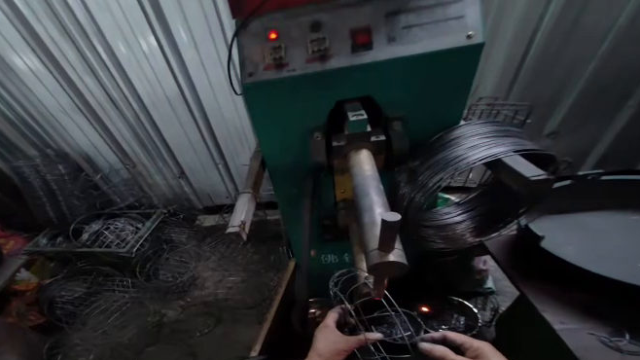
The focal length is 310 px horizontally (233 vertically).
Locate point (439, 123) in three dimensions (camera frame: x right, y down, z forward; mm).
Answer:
(191, -115, 618)

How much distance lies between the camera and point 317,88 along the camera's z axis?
1.900 feet

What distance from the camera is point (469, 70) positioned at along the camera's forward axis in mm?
580

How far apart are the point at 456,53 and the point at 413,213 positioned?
30.3cm

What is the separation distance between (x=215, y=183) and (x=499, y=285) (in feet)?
4.330

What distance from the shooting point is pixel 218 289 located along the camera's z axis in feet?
3.843

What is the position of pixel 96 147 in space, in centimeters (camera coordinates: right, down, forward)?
(-97.3, -19.7, 130.4)

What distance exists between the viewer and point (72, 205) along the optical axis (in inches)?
48.26

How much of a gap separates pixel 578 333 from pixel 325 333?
0.459 m

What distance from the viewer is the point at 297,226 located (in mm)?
726

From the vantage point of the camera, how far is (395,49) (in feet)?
1.841

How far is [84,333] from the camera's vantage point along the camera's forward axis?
36.14 inches

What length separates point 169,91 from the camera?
118.6 centimetres

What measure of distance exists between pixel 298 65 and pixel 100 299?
1.281m

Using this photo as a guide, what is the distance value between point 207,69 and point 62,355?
4.910ft

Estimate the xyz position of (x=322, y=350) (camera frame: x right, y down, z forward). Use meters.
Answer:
(0.009, 0.318, 0.383)

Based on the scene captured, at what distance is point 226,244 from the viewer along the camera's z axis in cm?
130.3
